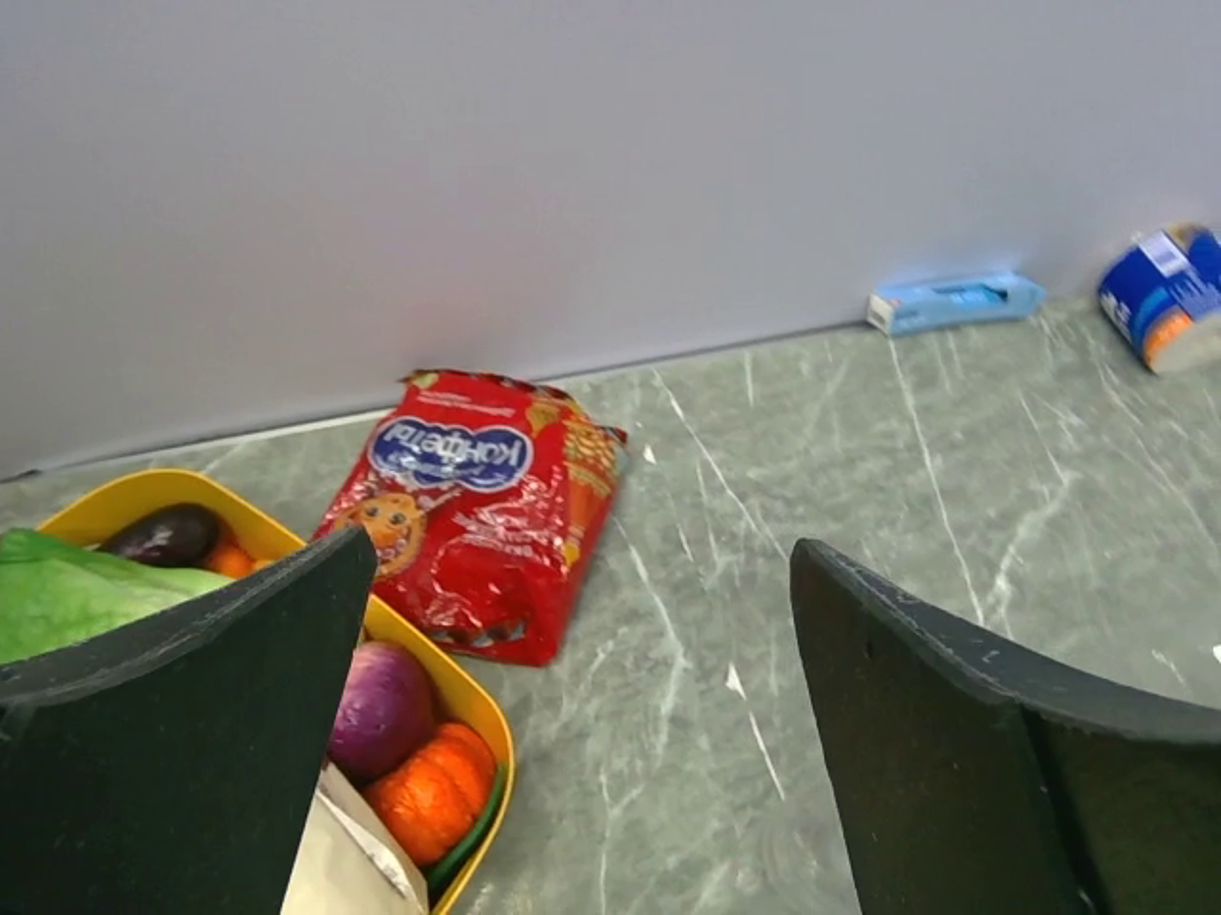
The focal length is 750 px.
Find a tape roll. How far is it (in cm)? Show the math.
Location: (1164, 296)
Edge pixels: (1158, 231), (1158, 372)
Size in the image = 372 - 231 = 141 px
Actual size: about 13.2 cm
Distance = focal length * actual size / size in the image = 750 * 13.2 / 141 = 70.2 cm
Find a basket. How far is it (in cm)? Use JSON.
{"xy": [163, 477], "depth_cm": 44.7}
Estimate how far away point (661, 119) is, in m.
0.479
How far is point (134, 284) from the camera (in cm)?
47.4
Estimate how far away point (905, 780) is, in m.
0.098
